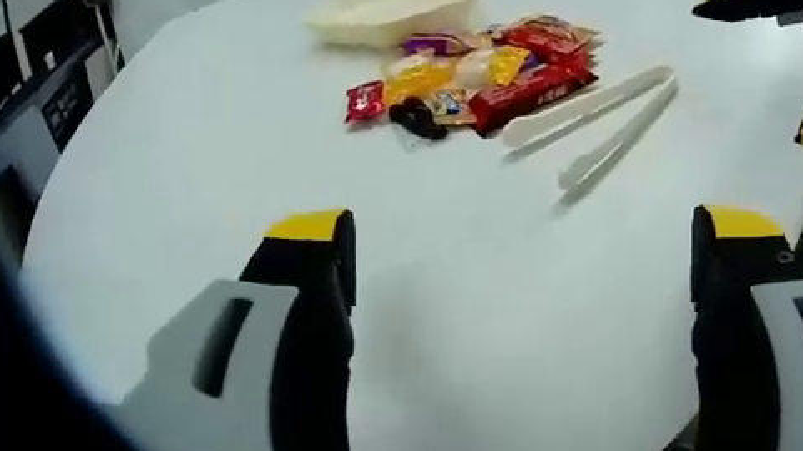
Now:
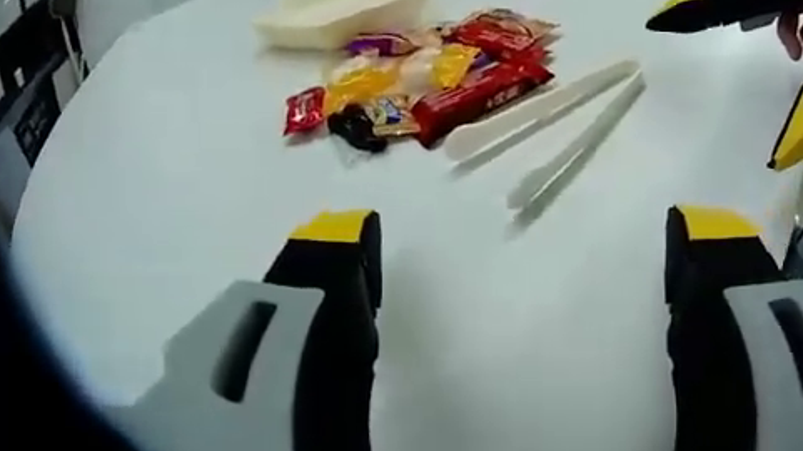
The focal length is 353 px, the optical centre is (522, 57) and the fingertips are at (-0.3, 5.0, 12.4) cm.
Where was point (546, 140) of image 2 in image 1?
[591, 133]
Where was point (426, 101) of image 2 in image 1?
[482, 95]
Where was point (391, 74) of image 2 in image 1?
[448, 71]
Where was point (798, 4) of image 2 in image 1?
out of view
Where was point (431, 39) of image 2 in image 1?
[483, 41]
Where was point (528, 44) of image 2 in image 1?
[573, 48]
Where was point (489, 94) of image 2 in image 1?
[540, 91]
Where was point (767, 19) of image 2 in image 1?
[801, 16]
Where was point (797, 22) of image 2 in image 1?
out of view
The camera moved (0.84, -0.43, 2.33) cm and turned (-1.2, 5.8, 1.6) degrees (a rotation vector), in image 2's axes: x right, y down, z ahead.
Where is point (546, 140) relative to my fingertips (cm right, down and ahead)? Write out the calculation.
In image 1: (591, 133)
Lens distortion: small
Corrected for the turn = (591, 133) rotated by (1.2, -5.8, -1.6) degrees = (556, 123)
Parallax in y = 123 - 140 = -17 px
Pixels from centre = 123 - 57 = 66 px
Depth = (focal length * move down - pixels from centre * move ahead) / parallax = (353 * (-0.43) - 66 * 2.33) / (-17) = (-151.79 - 153.78) / (-17) = -305.57 / (-17) = 18.0 cm
Right of the camera = (x - centre x) * depth / focal length = (546 - 522) * 18.0 / 353 = 1.2 cm
Down from the camera = (y - centre y) * depth / focal length = (140 - 57) * 18.0 / 353 = 4.2 cm
From the fingertips = (right, down, depth) - fingertips = (1.2, 4.2, 18.0) - (-0.3, 5.0, 12.4) = (1.5, -0.8, 5.6) cm
Would closing now pinch that exact spot? no
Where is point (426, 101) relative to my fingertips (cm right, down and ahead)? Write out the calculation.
In image 1: (482, 95)
Lens distortion: too large to triangulate
Depth: about 20.2 cm
Right of the camera: about -5.7 cm
Down from the camera: about 2.5 cm
From the fingertips = (right, down, depth) - fingertips = (-5.7, 2.5, 20.2) - (-0.3, 5.0, 12.4) = (-5.4, -2.5, 7.8) cm
Would closing now pinch that exact spot? no
